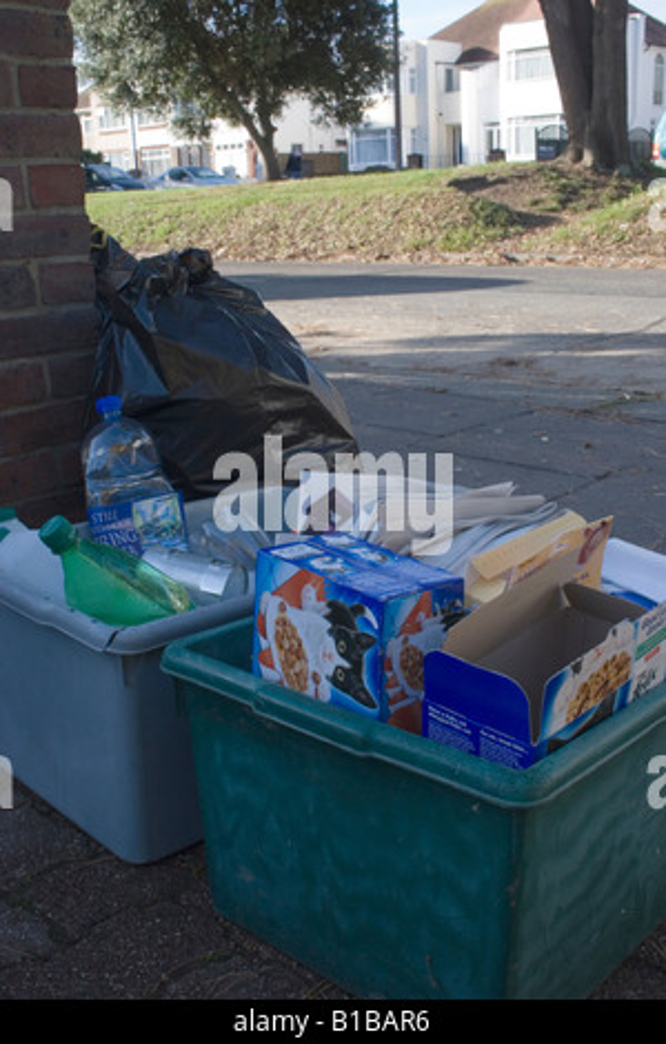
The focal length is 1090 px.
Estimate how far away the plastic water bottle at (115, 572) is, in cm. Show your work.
Endpoints: (38, 531), (188, 610)
Real span ≈ 35.4 cm
Span in the image = √((188 − 38)² + (610 − 531)²) = 170 px
Depth = focal length × real span ÷ span in the image = 1090 × 35.4 ÷ 170 = 227.0 cm
